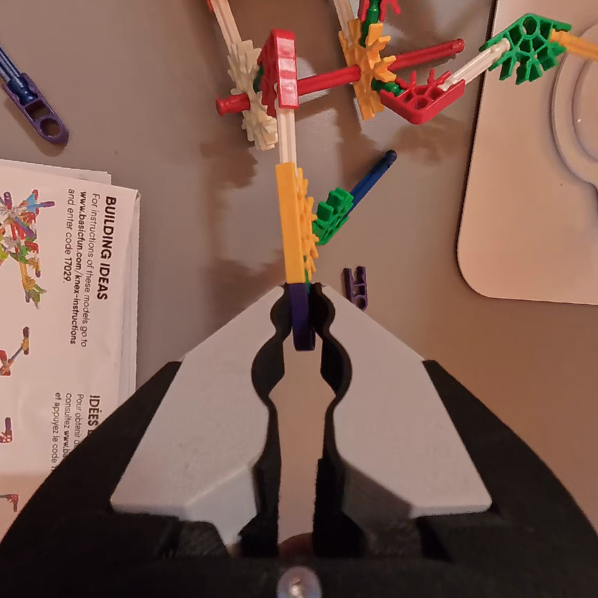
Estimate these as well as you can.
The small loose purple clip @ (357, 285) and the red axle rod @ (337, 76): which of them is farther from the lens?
small loose purple clip
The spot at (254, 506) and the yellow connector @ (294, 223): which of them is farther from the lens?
yellow connector @ (294, 223)
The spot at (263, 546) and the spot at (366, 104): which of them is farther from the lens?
spot at (263, 546)
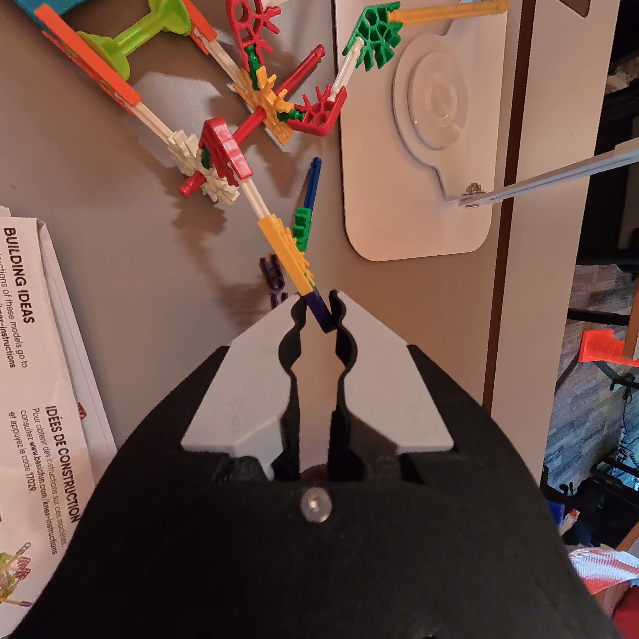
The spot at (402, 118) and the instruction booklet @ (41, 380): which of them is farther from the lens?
spot at (402, 118)
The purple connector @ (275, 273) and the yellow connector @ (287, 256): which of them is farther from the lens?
purple connector
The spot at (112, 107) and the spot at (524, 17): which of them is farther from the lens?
spot at (524, 17)
